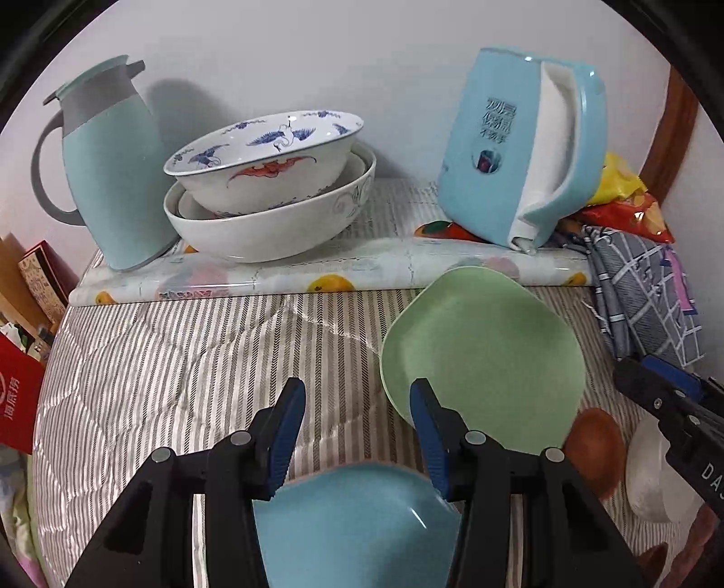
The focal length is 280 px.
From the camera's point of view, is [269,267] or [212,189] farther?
[269,267]

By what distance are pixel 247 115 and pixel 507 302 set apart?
0.350 metres

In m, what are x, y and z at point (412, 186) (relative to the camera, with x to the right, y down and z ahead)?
(0.072, -0.166, 0.330)

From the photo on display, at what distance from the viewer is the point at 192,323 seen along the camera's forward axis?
210mm

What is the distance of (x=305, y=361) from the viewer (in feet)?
0.638

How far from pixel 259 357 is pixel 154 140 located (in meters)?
0.257

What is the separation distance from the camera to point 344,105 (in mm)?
262

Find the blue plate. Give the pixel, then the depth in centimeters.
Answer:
[358, 524], 11.8 centimeters

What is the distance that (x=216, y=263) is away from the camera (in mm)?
221

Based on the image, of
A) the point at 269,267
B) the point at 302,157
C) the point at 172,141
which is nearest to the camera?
the point at 302,157

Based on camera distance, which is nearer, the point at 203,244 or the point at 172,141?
the point at 203,244

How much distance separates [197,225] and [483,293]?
0.733 feet

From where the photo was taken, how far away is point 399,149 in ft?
1.035

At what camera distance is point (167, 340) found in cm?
20.0

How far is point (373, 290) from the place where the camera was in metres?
0.229

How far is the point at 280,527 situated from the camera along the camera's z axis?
119 millimetres

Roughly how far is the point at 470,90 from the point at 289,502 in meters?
0.351

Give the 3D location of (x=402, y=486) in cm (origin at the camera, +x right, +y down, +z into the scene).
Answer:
(2.3, 8.7, 11.9)
